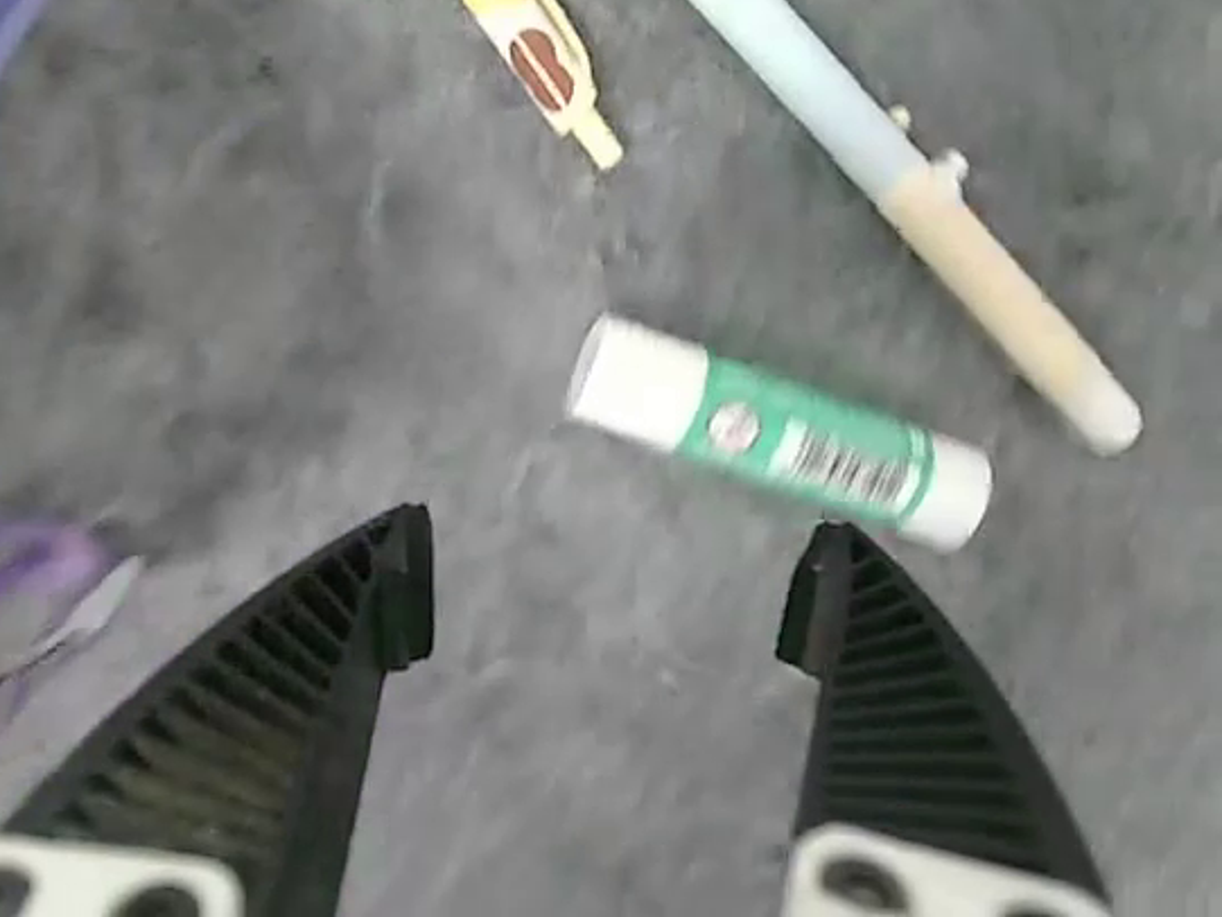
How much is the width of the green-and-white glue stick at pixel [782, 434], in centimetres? ~2.2 cm
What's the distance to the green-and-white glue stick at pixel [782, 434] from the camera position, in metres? ~0.202 m
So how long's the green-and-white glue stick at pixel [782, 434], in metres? ~0.089 m
